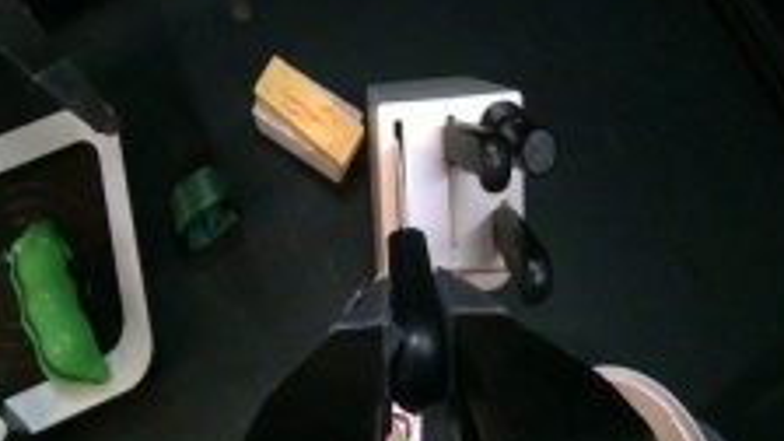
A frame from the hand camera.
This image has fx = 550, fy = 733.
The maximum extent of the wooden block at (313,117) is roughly 0.076 m.
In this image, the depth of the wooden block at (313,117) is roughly 0.369 m.
